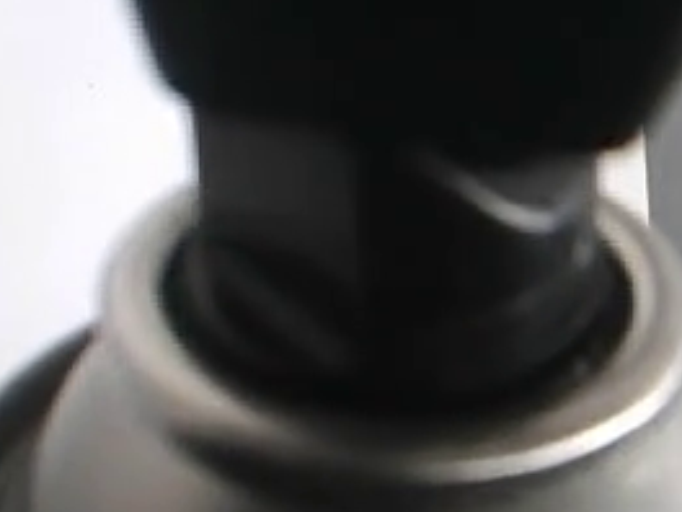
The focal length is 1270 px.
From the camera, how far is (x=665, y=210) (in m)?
0.848

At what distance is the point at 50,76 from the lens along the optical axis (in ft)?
0.743

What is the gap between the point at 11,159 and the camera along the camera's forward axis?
21.9cm

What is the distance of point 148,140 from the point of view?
24.8 cm

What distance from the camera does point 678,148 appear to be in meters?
0.829
